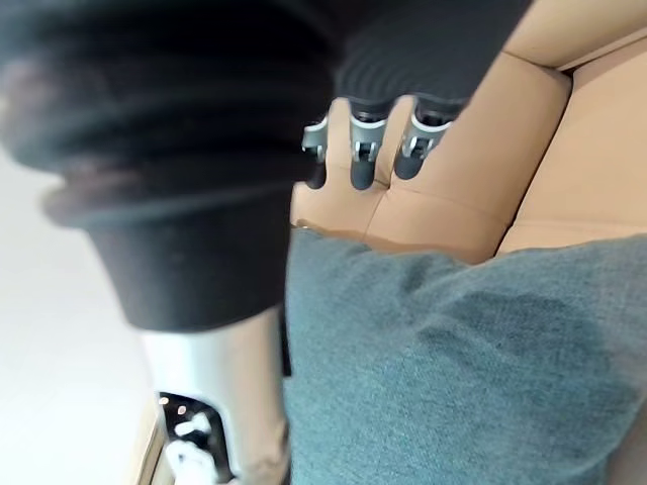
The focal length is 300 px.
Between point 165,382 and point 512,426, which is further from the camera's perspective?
point 512,426

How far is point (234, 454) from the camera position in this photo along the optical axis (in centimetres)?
6.4

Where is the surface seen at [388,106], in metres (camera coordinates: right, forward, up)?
(0.023, 0.097, 0.047)

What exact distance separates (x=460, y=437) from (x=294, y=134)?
15.1 centimetres

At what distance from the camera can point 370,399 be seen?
0.549 ft

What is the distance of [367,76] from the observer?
7.2 cm

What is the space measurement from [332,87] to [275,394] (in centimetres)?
6.5

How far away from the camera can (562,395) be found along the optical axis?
135mm

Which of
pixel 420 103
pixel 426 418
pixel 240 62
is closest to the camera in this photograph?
pixel 240 62

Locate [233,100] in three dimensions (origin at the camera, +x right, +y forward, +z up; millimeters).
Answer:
(-13, 49, 24)

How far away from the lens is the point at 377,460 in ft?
0.506

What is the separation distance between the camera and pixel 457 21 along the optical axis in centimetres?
6.1

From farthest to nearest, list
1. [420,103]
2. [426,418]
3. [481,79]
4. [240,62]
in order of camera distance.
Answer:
[426,418]
[420,103]
[481,79]
[240,62]

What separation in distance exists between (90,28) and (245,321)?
50 mm

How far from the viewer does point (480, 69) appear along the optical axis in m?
0.078

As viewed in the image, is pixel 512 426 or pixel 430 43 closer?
pixel 430 43

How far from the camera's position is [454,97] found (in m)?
0.083

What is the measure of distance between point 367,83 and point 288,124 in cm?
3.2

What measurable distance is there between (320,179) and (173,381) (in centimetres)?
12.5

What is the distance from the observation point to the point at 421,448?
0.145 m

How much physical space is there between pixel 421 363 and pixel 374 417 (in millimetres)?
38

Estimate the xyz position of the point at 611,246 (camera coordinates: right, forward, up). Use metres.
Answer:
(0.137, 0.140, 0.003)

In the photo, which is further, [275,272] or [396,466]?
[396,466]
